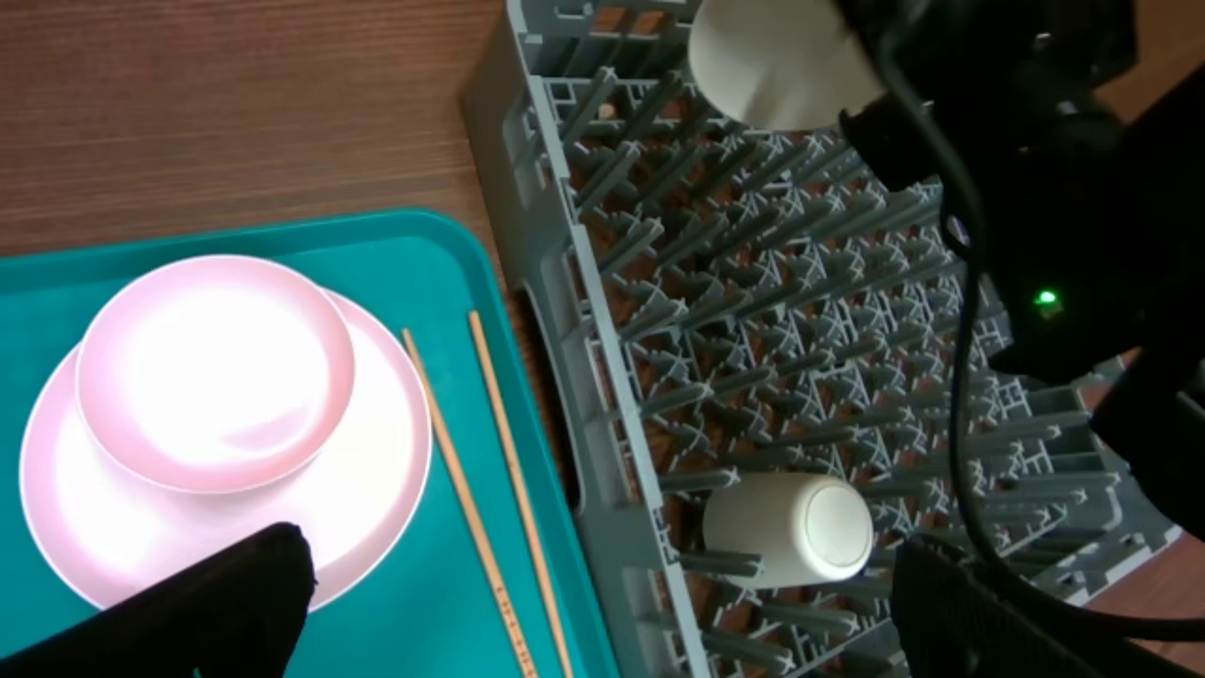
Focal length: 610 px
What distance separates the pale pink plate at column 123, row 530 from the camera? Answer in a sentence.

The pale pink plate at column 123, row 530 appears at a camera distance of 30.4 centimetres.

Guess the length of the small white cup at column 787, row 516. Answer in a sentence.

Measured along its longest side, the small white cup at column 787, row 516 is about 10.2 centimetres.

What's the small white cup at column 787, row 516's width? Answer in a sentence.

The real-world width of the small white cup at column 787, row 516 is close to 6.3 centimetres.

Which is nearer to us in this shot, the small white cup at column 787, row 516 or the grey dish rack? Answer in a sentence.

From the camera's viewpoint, the closer of the small white cup at column 787, row 516 and the grey dish rack is the small white cup.

